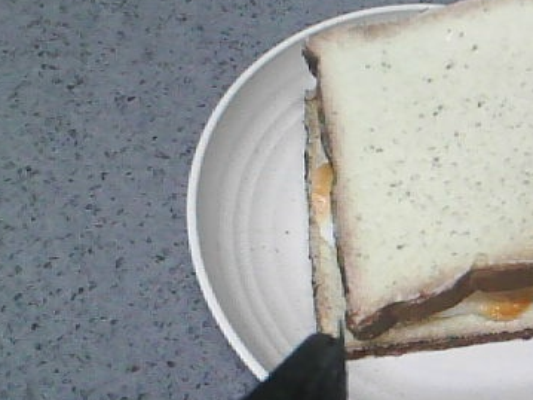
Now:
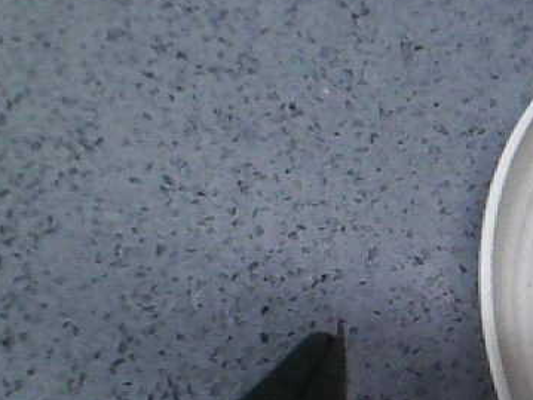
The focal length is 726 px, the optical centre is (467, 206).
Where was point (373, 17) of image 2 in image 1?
[87, 84]
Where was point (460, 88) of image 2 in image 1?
[174, 121]
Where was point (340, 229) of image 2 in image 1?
[88, 251]
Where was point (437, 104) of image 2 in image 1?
[155, 137]
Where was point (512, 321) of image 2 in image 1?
[239, 280]
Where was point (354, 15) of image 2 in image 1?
[69, 87]
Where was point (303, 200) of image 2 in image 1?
[51, 237]
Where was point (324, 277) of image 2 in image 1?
[81, 290]
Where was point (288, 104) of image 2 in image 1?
[24, 168]
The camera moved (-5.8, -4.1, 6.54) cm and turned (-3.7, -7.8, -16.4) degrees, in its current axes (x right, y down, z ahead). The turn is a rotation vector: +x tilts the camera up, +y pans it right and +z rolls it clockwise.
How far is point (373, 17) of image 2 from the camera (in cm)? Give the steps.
In image 1: (87, 84)
Lens distortion: small
With the camera's turn undone = (87, 84) rotated by (3.7, 7.8, 16.4) degrees = (252, -41)
Disparity in x = 252 - 373 = -121 px
Pixels from centre = 252 - 467 = -215 px
Depth = (focal length * move right - pixels from centre * move ahead) / disparity = (726 * (-5.8) - (-215) * 6.54) / (-121) = (-4210.8 - (-1406.1)) / (-121) = -2804.7 / (-121) = 23.2 cm
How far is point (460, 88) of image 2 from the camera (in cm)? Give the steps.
In image 1: (174, 121)
Lens distortion: small
With the camera's turn undone = (174, 121) rotated by (3.7, 7.8, 16.4) degrees = (320, 15)
Disparity in x = 320 - 460 = -140 px
Pixels from centre = 320 - 467 = -147 px
Depth = (focal length * move right - pixels from centre * move ahead) / disparity = (726 * (-5.8) - (-147) * 6.54) / (-140) = (-4210.8 - (-961.38)) / (-140) = -3249.42 / (-140) = 23.2 cm
